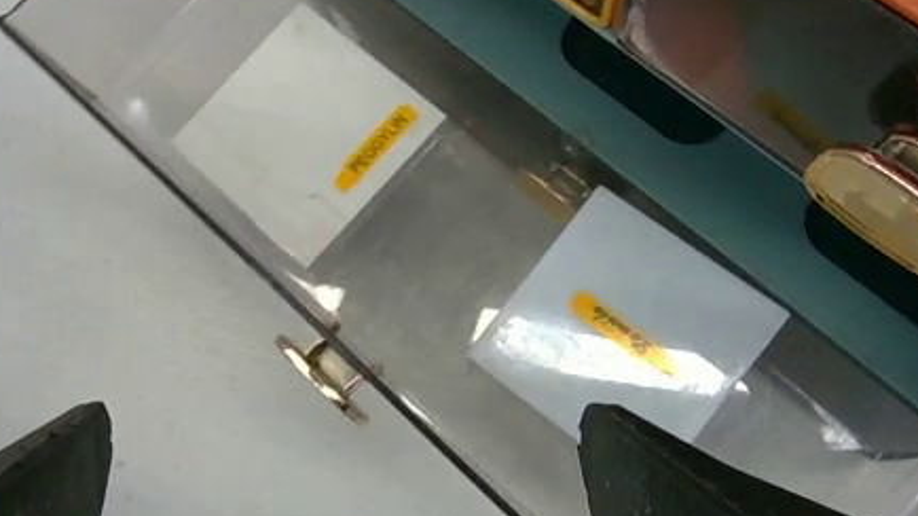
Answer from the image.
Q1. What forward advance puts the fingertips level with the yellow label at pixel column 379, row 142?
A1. 16.1 centimetres

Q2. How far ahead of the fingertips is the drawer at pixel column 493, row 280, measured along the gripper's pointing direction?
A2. 17.9 centimetres

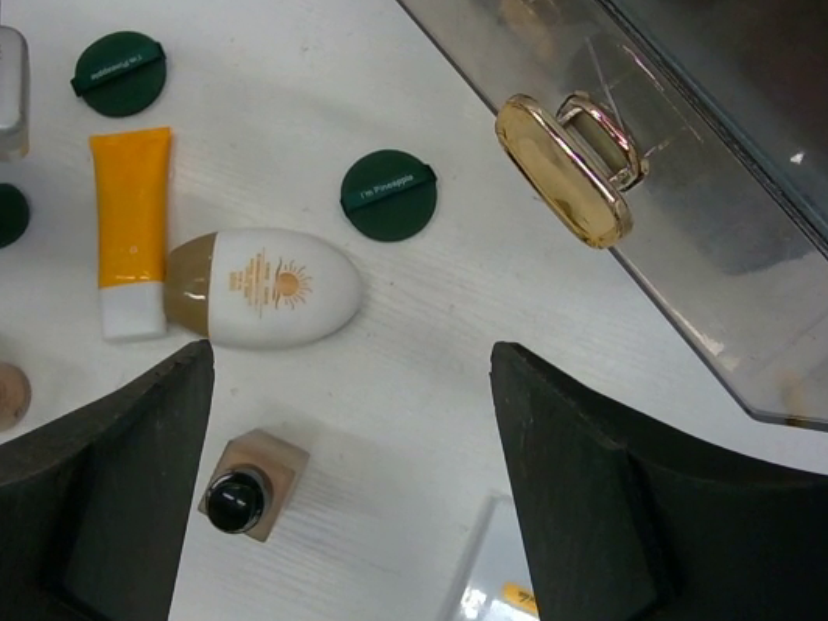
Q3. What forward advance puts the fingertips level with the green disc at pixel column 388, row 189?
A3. 16.6 centimetres

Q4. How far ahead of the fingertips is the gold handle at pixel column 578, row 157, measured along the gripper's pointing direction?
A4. 1.6 centimetres

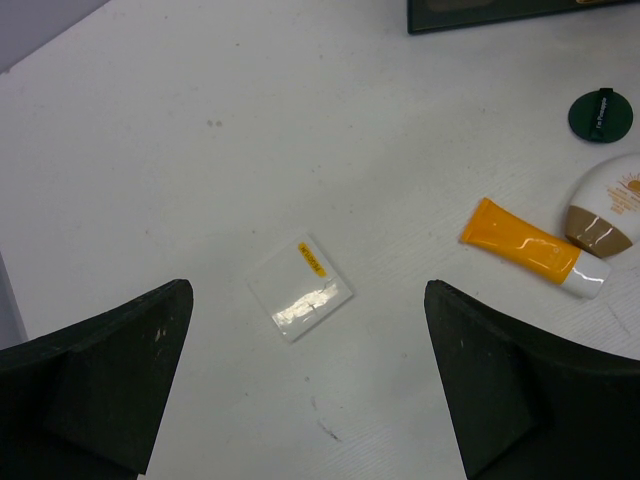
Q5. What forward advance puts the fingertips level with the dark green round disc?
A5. 22.6 centimetres

